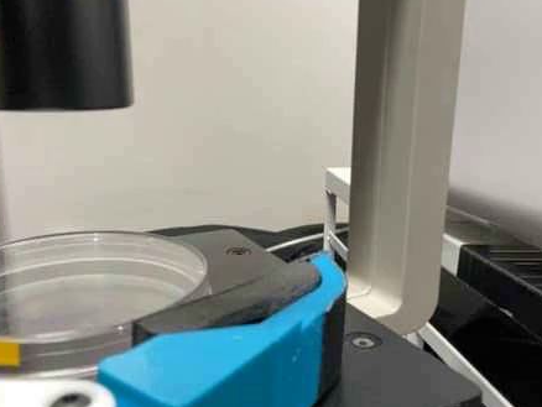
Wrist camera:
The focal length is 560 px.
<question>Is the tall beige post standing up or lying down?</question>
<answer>Standing upright</answer>
<question>What's the camera-distance offset of point (172, 126) beyond point (379, 314)? Roughly is fine. Reply in plain English.</question>
<answer>Point (172, 126) is farther from the camera than point (379, 314) by 0.84 m.</answer>
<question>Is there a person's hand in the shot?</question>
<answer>No, there's no hand in view.</answer>
<question>How far apart, point to point, are point (204, 97) and the petri dish at pixel (58, 298)? Roughly is fine. Reply in plain English.</question>
<answer>The estimated distance from the petri dish at pixel (58, 298) to point (204, 97) is 0.94 m.</answer>
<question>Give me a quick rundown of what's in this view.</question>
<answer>A clear round dish sits at the left, next to a bright blue piece with a black part attached. A black cylinder hangs down at the top left, and a beige upright post stands on a dark base at the right. The wall behind is plain and pale.</answer>
